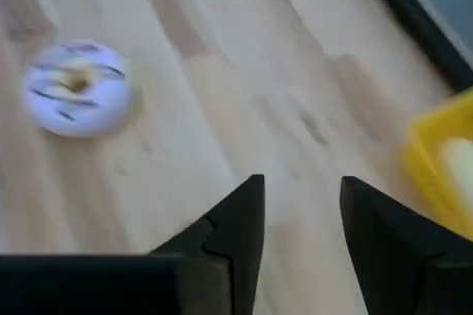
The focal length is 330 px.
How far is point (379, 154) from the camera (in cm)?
29.5
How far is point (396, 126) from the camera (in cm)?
30.7
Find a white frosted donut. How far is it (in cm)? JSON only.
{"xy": [79, 100], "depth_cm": 25.8}
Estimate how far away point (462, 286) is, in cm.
4.8
